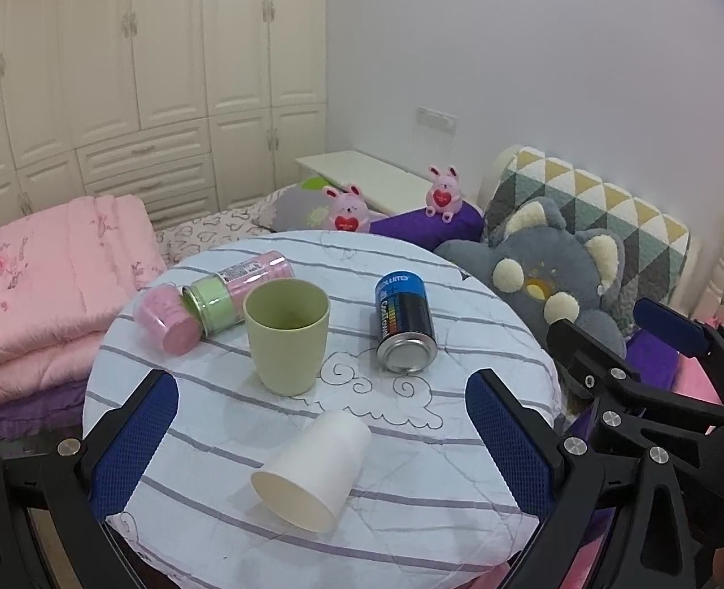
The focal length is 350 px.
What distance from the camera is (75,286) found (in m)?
0.684

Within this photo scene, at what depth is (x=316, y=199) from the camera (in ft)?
4.477

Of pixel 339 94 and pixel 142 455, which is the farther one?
pixel 339 94

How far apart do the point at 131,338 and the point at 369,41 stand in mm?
1840

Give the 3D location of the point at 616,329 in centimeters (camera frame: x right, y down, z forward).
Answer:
(61.7, 9.3, 67.2)

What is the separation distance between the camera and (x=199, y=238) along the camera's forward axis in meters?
1.405

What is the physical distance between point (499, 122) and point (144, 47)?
1.753 meters

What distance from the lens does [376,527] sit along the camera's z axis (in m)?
0.235

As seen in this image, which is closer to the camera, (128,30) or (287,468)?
(287,468)

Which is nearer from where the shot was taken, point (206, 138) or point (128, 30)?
point (128, 30)

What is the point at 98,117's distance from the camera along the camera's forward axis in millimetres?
1248

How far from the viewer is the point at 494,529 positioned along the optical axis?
229 mm

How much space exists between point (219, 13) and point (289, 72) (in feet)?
1.919

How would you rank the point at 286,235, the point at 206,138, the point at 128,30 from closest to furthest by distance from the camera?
the point at 286,235 < the point at 128,30 < the point at 206,138

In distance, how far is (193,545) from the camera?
0.649 ft

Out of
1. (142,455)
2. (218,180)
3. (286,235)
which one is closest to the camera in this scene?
(142,455)

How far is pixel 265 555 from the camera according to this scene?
0.671 feet

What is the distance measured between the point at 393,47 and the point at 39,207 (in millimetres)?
2087

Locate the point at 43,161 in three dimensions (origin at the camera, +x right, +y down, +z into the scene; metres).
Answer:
(-1.656, -0.679, 1.148)

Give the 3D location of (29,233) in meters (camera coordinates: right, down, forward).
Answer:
(-1.218, -0.207, 0.831)

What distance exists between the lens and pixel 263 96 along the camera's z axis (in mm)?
1761

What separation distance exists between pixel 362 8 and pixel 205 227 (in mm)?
1448

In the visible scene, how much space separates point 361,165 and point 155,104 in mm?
1183
